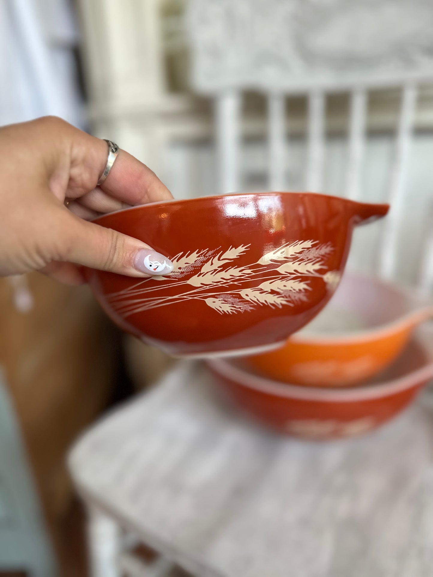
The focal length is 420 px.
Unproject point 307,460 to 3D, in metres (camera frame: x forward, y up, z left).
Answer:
(0.43, -0.18, -0.09)

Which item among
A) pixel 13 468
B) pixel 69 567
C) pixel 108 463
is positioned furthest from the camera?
pixel 69 567

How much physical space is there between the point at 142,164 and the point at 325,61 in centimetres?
42

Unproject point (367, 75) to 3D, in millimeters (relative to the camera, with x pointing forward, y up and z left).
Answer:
(515, 262, -186)

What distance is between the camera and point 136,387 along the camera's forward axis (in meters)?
1.16

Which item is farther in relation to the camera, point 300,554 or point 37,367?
point 37,367

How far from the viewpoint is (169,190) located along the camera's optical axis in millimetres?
217

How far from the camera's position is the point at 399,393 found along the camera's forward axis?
0.39m

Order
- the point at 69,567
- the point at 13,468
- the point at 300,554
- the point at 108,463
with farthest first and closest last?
1. the point at 69,567
2. the point at 13,468
3. the point at 108,463
4. the point at 300,554

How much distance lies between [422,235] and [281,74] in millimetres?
323

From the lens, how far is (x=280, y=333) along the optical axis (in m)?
0.22

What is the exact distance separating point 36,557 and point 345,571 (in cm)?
73

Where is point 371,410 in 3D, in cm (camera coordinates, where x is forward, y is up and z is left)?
(39, -11, -15)

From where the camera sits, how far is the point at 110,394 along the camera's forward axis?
45.1 inches

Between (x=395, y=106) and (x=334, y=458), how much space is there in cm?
50

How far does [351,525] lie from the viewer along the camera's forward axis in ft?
1.18

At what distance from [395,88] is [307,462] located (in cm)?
52

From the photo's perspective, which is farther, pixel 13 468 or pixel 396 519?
pixel 13 468

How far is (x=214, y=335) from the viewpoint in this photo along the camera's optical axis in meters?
0.21

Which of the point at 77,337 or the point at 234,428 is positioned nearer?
the point at 234,428

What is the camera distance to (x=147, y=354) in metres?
0.97

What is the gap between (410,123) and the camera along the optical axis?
0.56 m

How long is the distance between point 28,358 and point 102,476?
0.43 m
